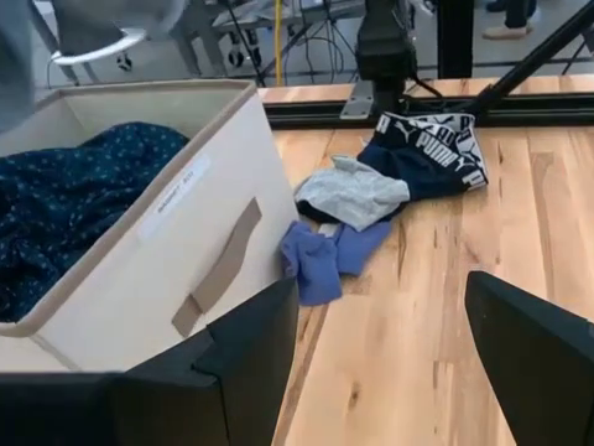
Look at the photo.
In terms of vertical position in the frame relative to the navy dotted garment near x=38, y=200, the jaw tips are further down.
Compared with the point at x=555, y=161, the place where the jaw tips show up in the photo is lower.
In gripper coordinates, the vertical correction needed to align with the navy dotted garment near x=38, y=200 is 0.042m down.
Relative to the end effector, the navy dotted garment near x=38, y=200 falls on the left.
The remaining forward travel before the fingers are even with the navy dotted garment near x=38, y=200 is 0.242m.
